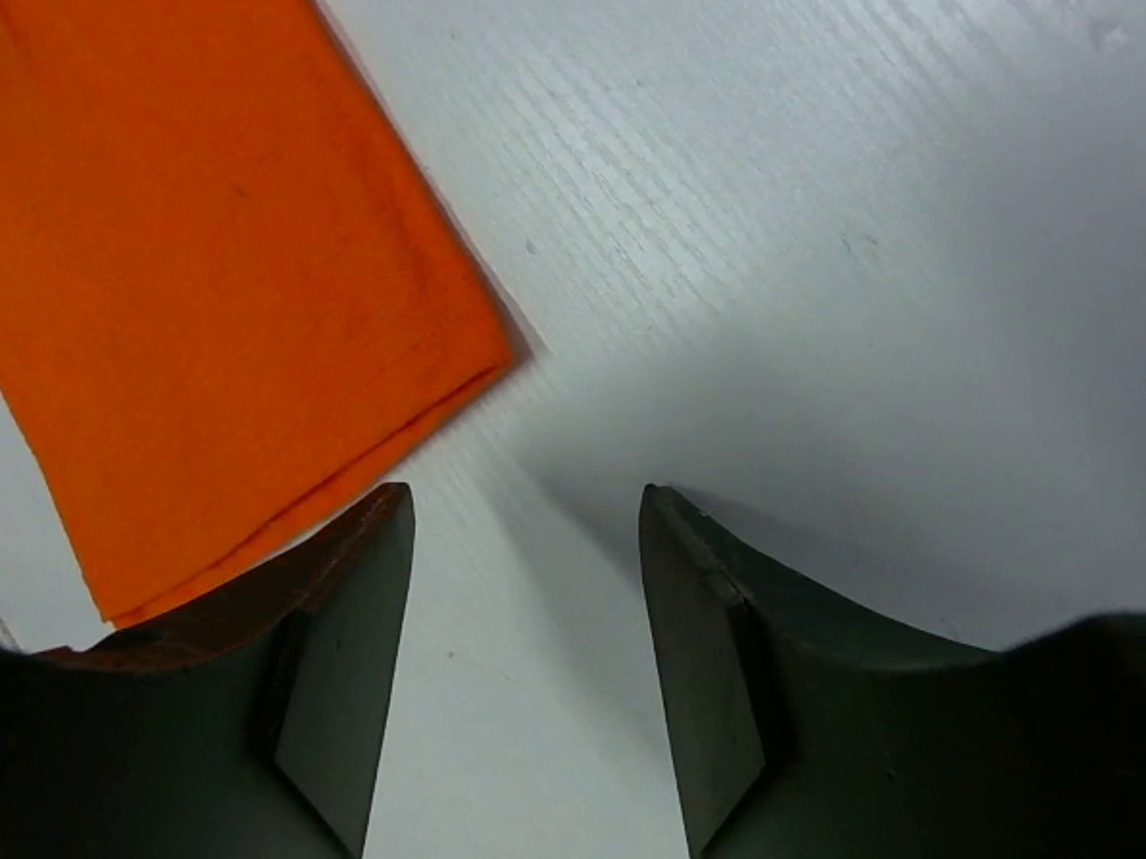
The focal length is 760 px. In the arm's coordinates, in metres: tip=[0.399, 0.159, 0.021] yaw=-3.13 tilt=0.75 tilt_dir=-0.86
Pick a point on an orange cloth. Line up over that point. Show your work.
Orange cloth: pixel (216, 293)
Where the gripper would land: (556, 477)
Gap right in the picture: about -0.103 m
Gap up in the picture: about 0.031 m
Picture right, in the arm's axes = (cos(yaw), sin(yaw)) = (cos(-3.13), sin(-3.13)) = (-1.000, -0.012)
Picture up, in the arm's axes = (-sin(yaw), cos(yaw)) = (0.012, -1.000)
Move = gap right * picture right + gap up * picture up = -0.103 * (-1.000, -0.012) + 0.031 * (0.012, -1.000) = (0.103, -0.030) m
Goal = tip + move = (0.399, 0.159) + (0.103, -0.030) = (0.502, 0.129) m
Length of the move = sqrt(0.103^2 + (-0.030)^2) = 0.107 m
Already lined up (within 0.02 m)? 0.107 >= 0.02, so no
